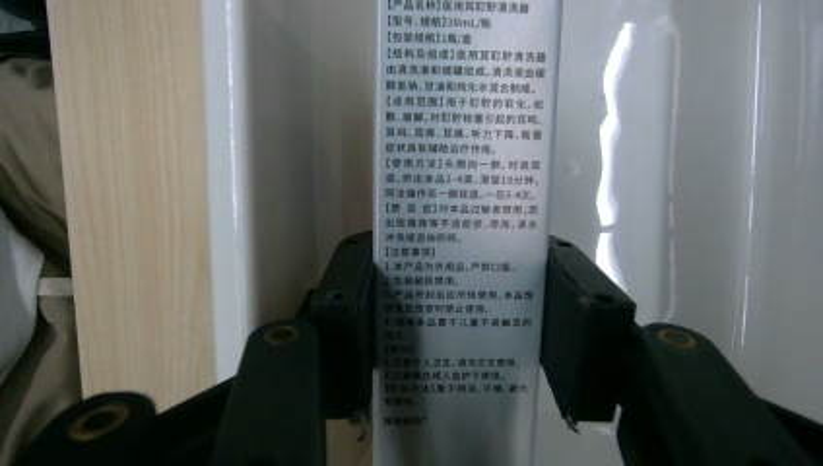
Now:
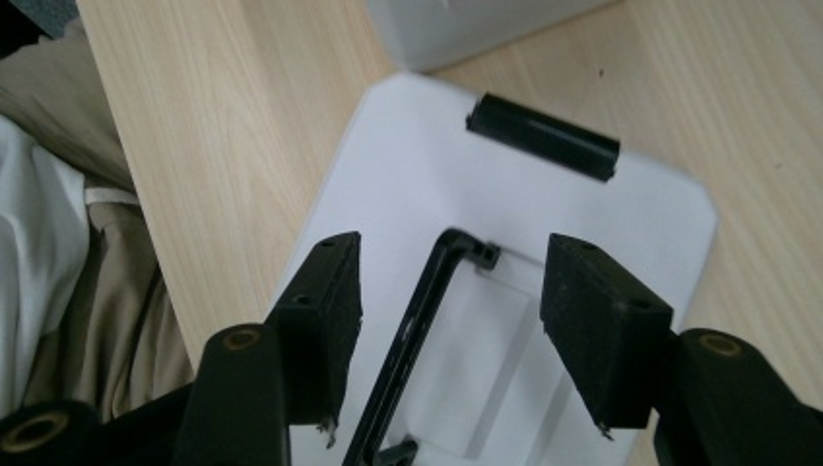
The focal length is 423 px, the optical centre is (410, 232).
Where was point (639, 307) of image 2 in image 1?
on the gripper
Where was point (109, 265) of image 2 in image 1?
[49, 367]
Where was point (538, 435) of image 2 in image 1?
out of view
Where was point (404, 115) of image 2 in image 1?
out of view
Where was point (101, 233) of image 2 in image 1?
[50, 324]
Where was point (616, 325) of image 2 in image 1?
on the gripper
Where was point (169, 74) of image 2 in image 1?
[146, 277]
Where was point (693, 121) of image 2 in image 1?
out of view
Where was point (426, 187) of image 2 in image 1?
out of view
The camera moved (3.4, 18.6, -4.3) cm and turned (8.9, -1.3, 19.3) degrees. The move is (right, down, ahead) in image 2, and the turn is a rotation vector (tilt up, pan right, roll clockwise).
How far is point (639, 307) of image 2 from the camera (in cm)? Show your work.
Match in image 1: it moves with the camera, so can't triangulate
Depth by eye ≈ 6.9 cm
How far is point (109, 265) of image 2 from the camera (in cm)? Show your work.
Match in image 1: (49, 367)
Lens distortion: small
With the camera's turn undone = (49, 367) rotated by (-8.9, 1.3, -19.3) degrees = (115, 561)
Disparity in y = 561 − 265 = 296 px
Pixels from centre = 561 − 232 = 329 px
Depth = (focal length × move down − pixels from centre × move ahead) ÷ disparity = (423 × 18.6 − 329 × (-4.3)) ÷ 296 = (7867.8 − (-1414.7)) ÷ 296 = 9282.5 ÷ 296 = 31.4 cm
